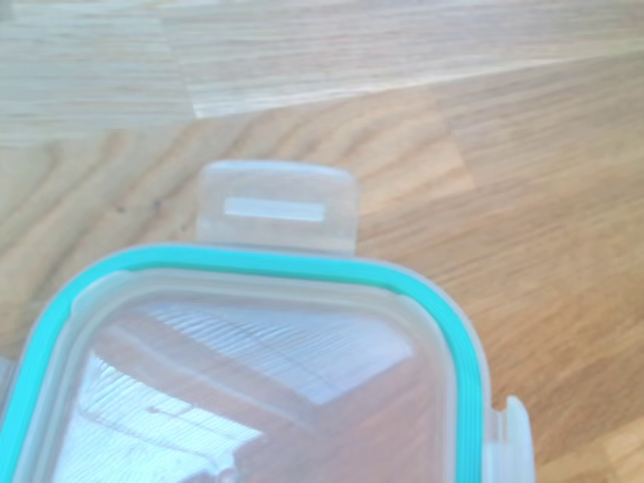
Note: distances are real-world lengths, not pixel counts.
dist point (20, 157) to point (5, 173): 0.7 centimetres
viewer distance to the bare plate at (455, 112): no bare plate visible
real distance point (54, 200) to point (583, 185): 21.3 centimetres
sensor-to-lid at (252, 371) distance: 19.0 centimetres
